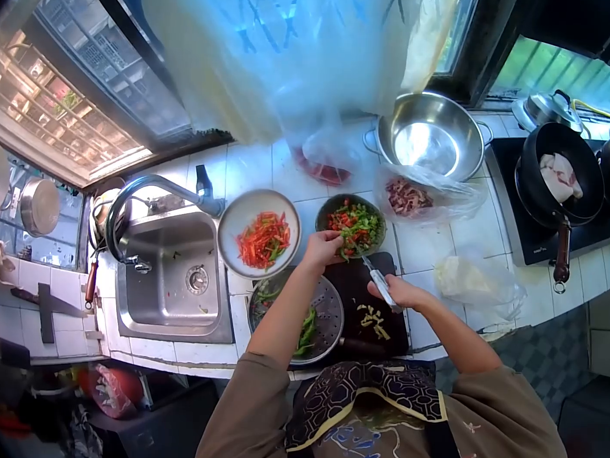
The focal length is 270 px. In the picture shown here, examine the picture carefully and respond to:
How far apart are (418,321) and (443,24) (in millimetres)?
700

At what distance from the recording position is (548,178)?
0.45 metres

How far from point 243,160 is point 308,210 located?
0.894 ft

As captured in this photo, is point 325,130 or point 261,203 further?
point 261,203

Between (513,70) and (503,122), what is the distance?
0.21 meters

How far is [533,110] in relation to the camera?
21.92 inches

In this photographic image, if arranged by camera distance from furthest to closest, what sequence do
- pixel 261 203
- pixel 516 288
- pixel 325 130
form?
pixel 261 203, pixel 325 130, pixel 516 288

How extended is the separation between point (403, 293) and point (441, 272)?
192mm

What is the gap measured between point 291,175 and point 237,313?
15.86 inches

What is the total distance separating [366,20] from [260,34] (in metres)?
0.20

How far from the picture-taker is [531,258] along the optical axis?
479 millimetres

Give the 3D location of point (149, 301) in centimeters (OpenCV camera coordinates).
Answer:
(-63.0, 28.1, 90.7)

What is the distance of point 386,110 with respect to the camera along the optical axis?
61.2 cm

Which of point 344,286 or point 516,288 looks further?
point 344,286

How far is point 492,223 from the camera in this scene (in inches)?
23.07

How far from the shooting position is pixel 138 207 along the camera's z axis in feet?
2.77

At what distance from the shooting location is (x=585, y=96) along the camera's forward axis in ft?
1.70

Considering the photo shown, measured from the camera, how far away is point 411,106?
1.910 ft

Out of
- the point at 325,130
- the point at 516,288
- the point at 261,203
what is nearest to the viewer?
the point at 516,288

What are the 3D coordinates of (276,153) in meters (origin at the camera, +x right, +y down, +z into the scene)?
(-0.087, -0.219, 0.762)

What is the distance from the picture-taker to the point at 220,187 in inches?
31.09

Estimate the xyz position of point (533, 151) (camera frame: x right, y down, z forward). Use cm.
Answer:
(51.7, -18.2, 42.9)
